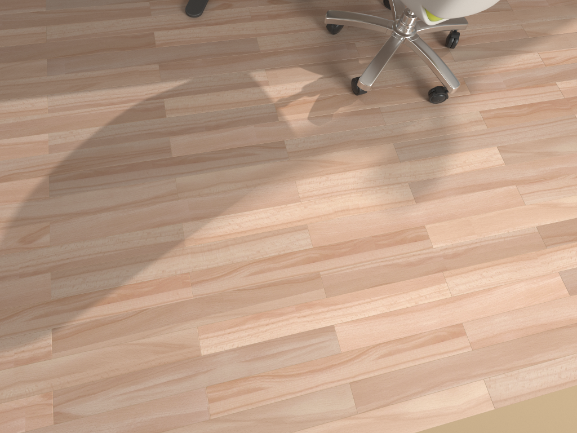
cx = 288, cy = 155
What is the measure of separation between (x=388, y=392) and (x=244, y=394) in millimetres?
431

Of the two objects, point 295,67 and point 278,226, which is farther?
point 295,67

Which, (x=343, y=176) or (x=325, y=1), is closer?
(x=343, y=176)

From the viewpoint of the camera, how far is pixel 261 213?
1.71m

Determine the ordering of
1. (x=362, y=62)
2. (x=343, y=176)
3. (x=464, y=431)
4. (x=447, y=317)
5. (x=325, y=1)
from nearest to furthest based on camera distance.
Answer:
1. (x=464, y=431)
2. (x=447, y=317)
3. (x=343, y=176)
4. (x=362, y=62)
5. (x=325, y=1)

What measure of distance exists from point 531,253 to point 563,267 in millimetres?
117

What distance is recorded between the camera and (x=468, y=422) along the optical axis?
1471 millimetres

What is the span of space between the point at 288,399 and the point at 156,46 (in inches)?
54.9

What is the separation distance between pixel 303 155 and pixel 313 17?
699mm

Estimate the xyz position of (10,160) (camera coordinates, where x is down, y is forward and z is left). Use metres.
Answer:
(0.02, 1.71, 0.95)

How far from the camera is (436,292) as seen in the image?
1650 mm

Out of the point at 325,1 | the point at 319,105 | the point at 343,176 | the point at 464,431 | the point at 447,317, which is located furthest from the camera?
the point at 325,1

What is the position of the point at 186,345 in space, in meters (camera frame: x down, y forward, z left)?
(0.57, 1.48, 0.30)

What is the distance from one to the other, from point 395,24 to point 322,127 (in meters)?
0.52

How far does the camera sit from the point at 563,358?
159 centimetres

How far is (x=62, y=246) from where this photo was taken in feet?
5.20

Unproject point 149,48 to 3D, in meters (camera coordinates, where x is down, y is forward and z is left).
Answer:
(-0.43, 2.01, 0.56)

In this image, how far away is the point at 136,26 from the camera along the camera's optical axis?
2052mm

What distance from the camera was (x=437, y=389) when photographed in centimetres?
150

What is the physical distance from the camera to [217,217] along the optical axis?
169cm

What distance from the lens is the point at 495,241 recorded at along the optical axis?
69.5 inches

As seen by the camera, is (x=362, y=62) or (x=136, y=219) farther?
(x=362, y=62)

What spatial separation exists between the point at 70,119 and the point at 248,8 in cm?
88
